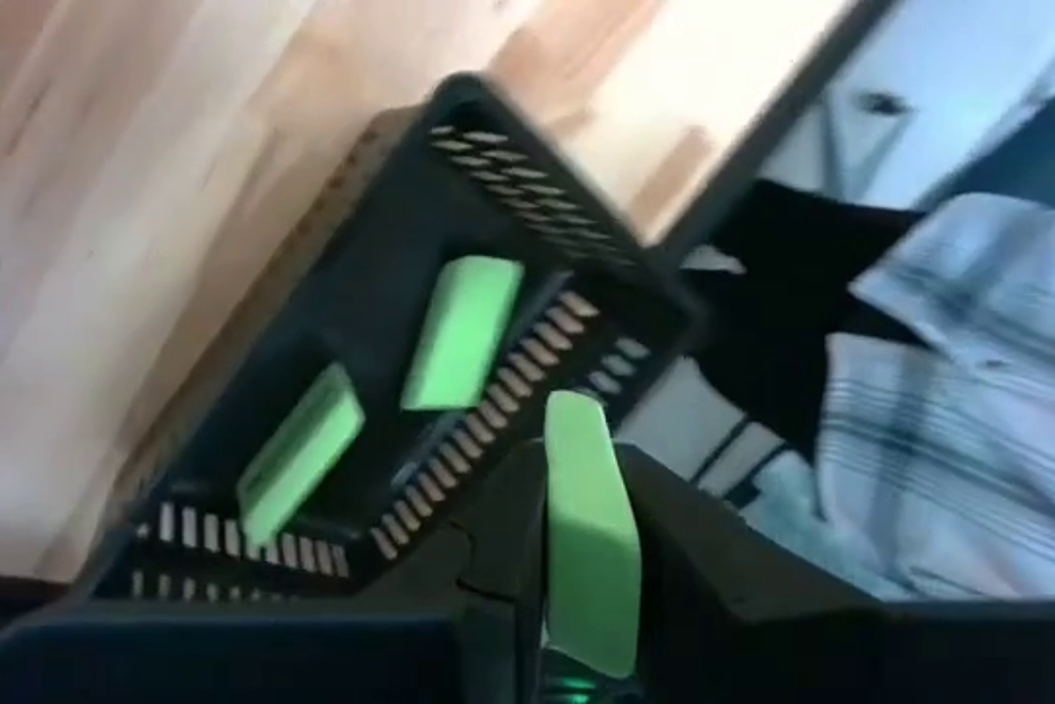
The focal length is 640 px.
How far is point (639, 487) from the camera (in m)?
0.087
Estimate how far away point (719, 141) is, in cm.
22.8
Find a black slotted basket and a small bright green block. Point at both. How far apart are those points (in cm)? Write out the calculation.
Black slotted basket: pixel (454, 186), depth ≈ 18.4 cm
Small bright green block: pixel (301, 452), depth ≈ 18.3 cm
Gap in the image plane ≈ 8.9 cm
Depth gap = 18.4 − 18.3 = 0.1 cm
Straight-line distance = √(gap in the image plane² + depth gap²) = √(8.9² + 0.1²) = 8.9 cm
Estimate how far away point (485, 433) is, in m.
0.218
